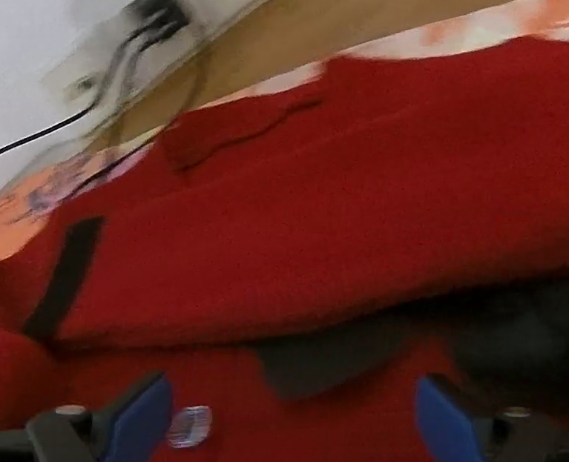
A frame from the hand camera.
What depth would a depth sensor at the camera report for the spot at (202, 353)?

26.4 cm

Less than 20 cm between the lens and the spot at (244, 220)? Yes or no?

no

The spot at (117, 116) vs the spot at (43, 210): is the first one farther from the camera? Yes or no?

yes

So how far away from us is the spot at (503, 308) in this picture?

19.6 cm

